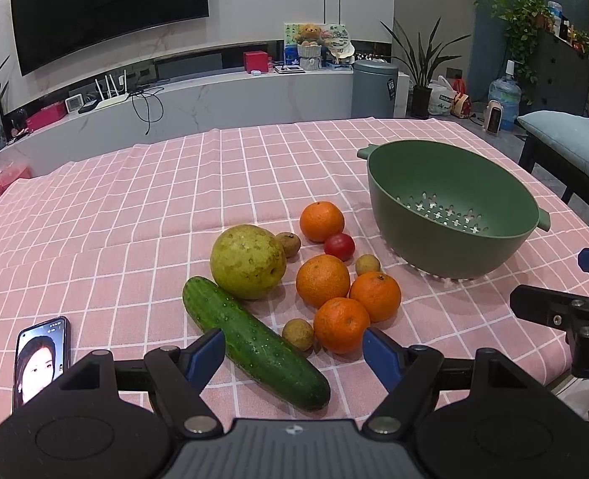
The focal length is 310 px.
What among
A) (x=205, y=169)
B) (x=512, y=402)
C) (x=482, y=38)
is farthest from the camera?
(x=482, y=38)

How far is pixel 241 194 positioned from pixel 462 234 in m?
0.289

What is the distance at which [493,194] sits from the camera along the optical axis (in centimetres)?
33.1

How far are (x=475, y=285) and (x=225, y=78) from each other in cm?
169.3

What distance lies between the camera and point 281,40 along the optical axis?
1.671 meters

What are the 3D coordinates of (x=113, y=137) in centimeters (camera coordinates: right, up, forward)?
(-102.4, 59.6, 149.8)

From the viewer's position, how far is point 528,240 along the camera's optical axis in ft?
1.113

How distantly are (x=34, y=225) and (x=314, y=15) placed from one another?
190.0cm

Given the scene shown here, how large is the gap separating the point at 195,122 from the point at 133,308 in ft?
5.134

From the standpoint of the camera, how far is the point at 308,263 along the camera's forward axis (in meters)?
0.267

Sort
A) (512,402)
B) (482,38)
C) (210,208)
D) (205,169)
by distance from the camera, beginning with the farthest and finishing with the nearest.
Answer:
(482,38) > (205,169) > (210,208) > (512,402)

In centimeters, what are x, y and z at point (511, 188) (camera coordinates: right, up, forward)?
(25.8, 6.5, 30.4)

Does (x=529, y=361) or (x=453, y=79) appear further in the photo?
(x=453, y=79)

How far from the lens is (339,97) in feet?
5.628

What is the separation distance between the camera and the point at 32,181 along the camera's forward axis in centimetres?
53.2

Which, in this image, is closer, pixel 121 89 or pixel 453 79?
pixel 121 89

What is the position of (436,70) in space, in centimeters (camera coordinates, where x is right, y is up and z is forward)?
(107.0, 130.3, 195.9)

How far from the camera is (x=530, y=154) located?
644 millimetres

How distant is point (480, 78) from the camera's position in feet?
6.646

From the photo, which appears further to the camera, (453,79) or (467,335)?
(453,79)

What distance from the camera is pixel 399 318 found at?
26.0 cm

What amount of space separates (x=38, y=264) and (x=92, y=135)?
4.996 ft

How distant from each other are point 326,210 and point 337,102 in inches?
64.24
